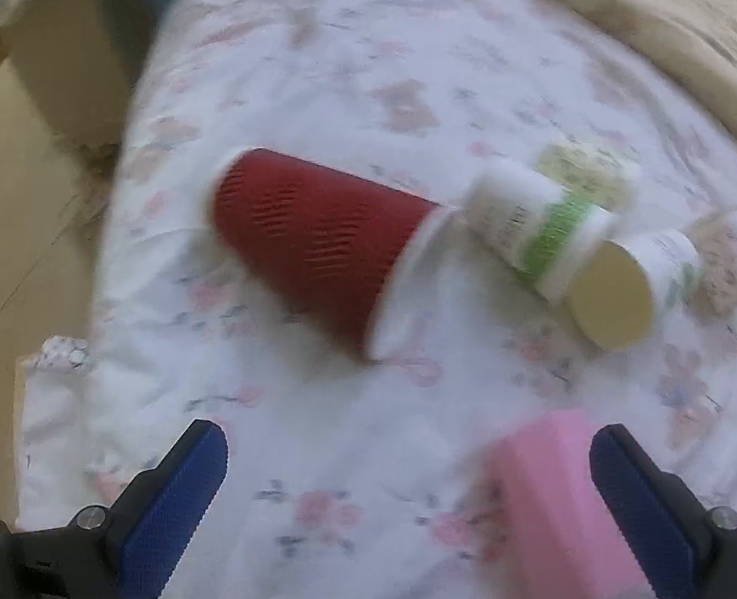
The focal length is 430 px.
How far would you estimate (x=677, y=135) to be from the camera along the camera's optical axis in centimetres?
34.1

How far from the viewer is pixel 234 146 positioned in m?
0.272

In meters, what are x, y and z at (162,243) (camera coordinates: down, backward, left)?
(-0.033, -0.236, 0.124)

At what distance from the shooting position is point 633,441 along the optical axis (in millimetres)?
88

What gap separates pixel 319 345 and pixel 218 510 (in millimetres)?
105

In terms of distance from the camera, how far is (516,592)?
0.585 ft

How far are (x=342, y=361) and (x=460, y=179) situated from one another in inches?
6.26

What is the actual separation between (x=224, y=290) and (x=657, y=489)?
0.757ft

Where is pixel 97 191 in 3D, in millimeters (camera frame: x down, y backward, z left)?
(-249, -838, 638)

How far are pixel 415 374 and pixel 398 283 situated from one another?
78 mm

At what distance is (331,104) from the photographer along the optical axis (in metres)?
0.318

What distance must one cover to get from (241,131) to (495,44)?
28.8 cm

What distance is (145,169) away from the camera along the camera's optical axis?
264 mm

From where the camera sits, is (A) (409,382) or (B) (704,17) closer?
(A) (409,382)

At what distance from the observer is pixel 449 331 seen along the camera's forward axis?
25.0 centimetres

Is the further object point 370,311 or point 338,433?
point 338,433

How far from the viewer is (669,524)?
0.060m

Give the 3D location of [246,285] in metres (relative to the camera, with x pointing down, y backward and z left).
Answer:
(-0.008, -0.246, 0.072)

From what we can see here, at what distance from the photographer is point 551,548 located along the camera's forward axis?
0.520 ft

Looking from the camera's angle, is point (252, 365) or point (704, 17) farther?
point (704, 17)

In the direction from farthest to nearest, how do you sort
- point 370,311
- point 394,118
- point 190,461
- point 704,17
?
point 704,17
point 394,118
point 370,311
point 190,461

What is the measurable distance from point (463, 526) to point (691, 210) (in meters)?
0.342

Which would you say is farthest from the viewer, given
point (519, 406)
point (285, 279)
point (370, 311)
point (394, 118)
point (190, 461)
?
point (394, 118)
